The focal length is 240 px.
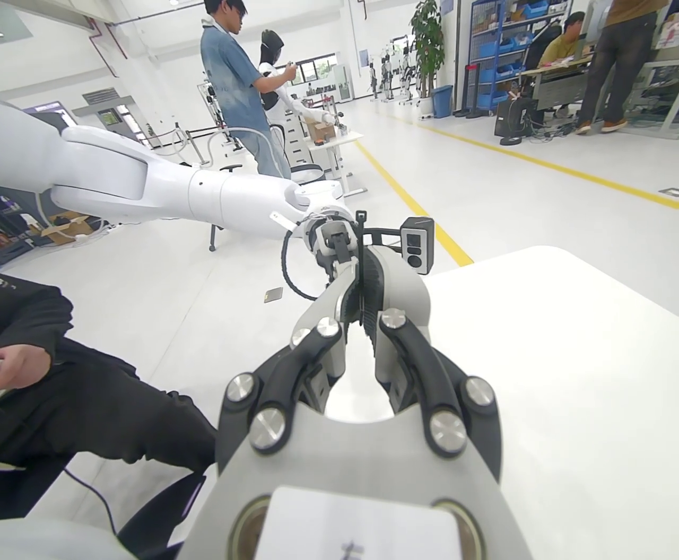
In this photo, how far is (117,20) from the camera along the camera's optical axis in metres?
4.688

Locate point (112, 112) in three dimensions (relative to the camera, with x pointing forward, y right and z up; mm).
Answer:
(5099, -5351, 3235)

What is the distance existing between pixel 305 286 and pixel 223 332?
0.567 metres

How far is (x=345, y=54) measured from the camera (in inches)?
221.39

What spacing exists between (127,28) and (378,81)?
531.2 cm

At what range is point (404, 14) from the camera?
5.330 meters

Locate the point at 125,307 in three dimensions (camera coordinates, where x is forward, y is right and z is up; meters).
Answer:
(1.849, -1.831, -0.359)

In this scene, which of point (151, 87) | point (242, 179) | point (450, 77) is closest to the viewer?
point (242, 179)

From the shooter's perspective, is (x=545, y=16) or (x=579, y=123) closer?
(x=579, y=123)

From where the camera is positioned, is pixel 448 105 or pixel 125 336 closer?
pixel 125 336

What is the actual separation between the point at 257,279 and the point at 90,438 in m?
1.384

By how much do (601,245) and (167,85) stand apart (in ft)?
25.907

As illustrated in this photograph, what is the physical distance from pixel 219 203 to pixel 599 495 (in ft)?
1.893

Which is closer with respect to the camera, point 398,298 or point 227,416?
point 227,416

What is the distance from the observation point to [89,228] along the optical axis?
339.6cm

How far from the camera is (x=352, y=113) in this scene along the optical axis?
584.9cm

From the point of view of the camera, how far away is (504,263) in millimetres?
557

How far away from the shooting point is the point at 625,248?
1.367m

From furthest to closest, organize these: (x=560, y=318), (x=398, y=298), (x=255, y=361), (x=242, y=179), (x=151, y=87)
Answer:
(x=151, y=87), (x=255, y=361), (x=560, y=318), (x=242, y=179), (x=398, y=298)

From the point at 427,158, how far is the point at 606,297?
314.1 centimetres

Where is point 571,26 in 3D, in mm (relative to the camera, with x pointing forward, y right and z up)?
(2684, 2419, 2695)

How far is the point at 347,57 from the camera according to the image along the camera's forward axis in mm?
5653

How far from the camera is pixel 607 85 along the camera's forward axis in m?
2.462
